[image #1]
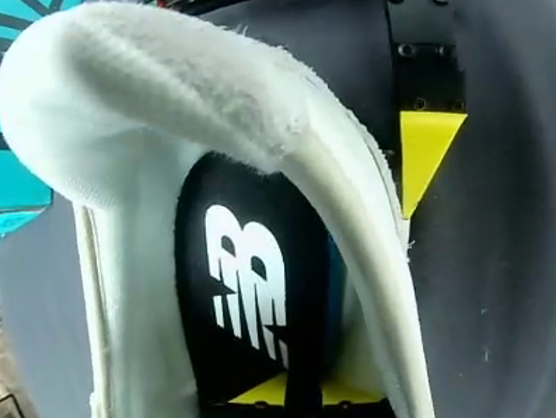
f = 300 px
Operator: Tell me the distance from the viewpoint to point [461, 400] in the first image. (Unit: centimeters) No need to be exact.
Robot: 10
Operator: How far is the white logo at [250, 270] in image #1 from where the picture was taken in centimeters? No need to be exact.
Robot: 9
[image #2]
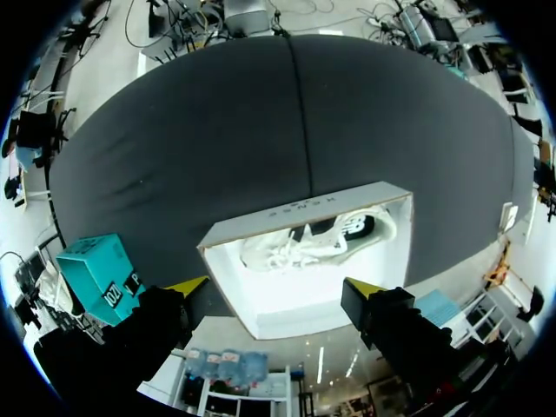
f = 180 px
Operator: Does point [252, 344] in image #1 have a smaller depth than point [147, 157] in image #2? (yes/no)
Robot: yes
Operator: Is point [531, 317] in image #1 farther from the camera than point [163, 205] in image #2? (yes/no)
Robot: no
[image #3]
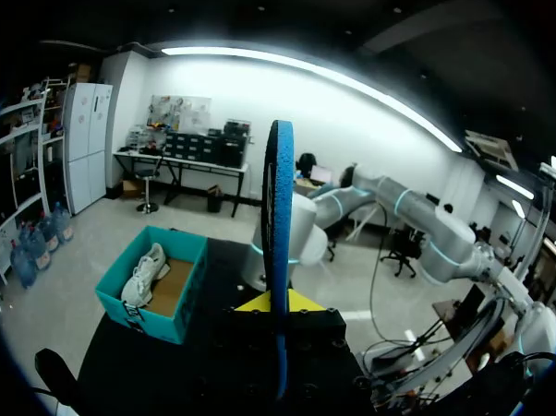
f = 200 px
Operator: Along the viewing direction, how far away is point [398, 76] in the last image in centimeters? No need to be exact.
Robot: 221
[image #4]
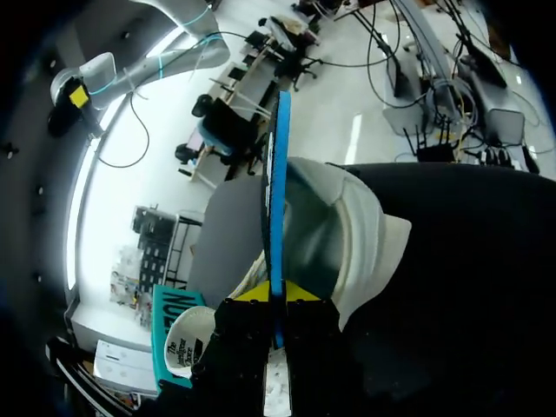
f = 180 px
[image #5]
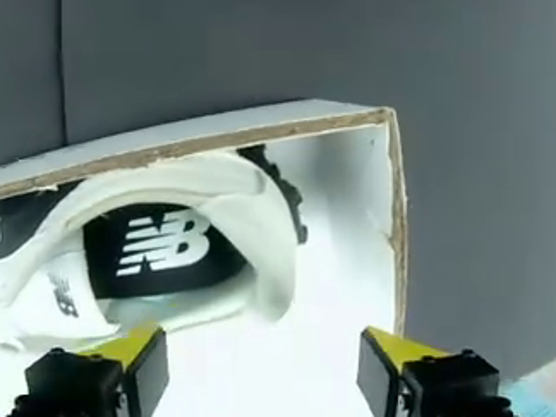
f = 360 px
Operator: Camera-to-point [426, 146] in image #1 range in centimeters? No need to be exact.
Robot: 8
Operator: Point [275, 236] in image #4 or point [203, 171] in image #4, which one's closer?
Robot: point [275, 236] in image #4
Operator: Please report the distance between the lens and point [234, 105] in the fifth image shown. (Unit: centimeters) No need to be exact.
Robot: 21
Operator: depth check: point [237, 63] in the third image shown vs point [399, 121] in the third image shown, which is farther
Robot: point [399, 121] in the third image shown
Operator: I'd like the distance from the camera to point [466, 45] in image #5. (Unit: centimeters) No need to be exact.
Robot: 22
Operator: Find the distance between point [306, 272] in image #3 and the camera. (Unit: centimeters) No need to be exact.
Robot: 210
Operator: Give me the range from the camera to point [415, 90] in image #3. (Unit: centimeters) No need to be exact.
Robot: 228
